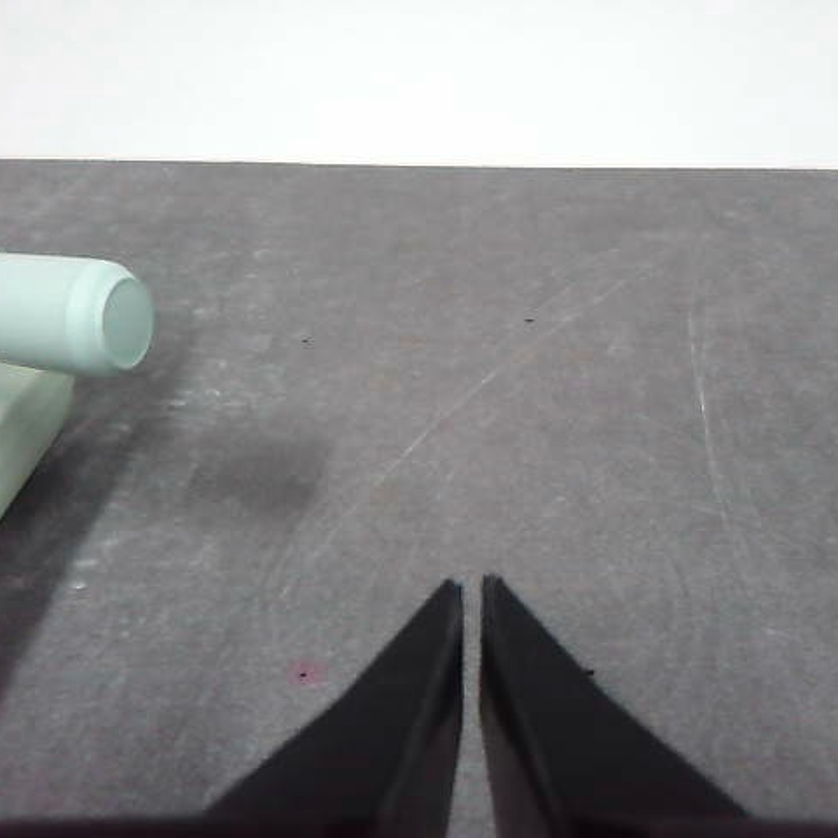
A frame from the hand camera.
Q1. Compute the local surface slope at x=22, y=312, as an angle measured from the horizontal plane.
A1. around 50 degrees

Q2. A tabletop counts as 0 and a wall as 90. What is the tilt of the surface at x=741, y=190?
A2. around 0 degrees

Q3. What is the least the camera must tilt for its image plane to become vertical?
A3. around 35 degrees

